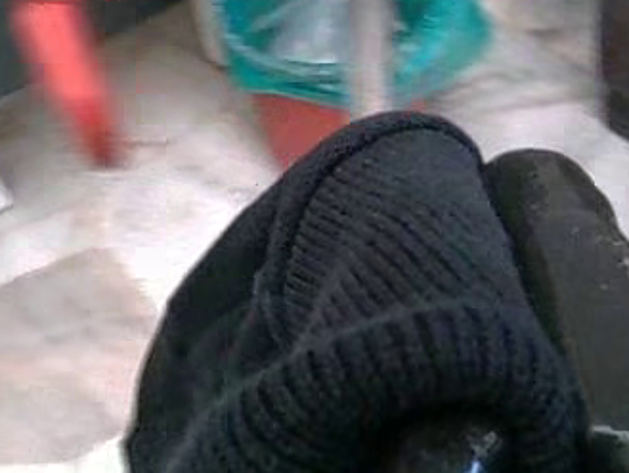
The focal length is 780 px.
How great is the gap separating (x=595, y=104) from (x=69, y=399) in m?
0.763

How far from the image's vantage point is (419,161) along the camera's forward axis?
0.247 feet

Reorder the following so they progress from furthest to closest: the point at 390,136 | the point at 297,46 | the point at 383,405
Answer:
the point at 297,46
the point at 390,136
the point at 383,405

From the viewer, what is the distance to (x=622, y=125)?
98.2 centimetres

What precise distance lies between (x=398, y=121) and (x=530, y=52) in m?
1.107

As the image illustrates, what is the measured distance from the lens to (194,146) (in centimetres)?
106.3

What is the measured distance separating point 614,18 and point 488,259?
3.000 ft

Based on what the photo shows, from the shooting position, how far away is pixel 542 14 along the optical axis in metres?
1.160

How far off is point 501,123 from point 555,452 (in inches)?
40.20

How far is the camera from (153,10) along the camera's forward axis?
2.897 ft

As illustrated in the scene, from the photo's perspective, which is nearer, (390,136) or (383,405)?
(383,405)

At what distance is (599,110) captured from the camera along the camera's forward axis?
3.398ft

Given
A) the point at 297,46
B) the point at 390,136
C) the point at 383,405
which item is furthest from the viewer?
the point at 297,46

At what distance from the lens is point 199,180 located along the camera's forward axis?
1.028m

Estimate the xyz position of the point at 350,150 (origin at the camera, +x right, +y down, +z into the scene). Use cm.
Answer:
(0.4, -0.9, 8.0)

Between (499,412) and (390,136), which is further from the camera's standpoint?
(390,136)

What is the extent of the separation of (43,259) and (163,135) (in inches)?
9.20

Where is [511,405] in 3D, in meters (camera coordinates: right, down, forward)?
(0.015, 0.013, 0.059)

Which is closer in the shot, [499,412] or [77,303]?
[499,412]

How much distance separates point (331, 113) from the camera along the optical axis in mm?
825

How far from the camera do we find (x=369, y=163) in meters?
0.076

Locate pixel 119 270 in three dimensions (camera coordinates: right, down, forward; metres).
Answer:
(-0.234, 0.040, 0.958)

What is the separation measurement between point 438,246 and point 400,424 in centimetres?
1.5
